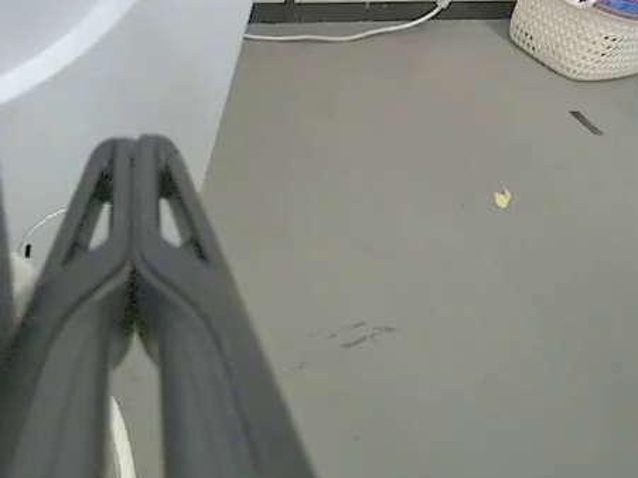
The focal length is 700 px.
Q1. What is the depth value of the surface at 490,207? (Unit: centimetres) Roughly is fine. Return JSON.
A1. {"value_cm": 100}

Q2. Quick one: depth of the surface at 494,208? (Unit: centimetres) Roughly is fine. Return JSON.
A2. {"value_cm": 100}

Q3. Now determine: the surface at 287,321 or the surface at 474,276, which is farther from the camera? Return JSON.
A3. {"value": "surface at 474,276"}

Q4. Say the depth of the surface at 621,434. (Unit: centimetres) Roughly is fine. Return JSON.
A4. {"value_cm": 80}

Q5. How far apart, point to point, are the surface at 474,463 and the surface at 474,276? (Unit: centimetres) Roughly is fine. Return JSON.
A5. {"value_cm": 24}

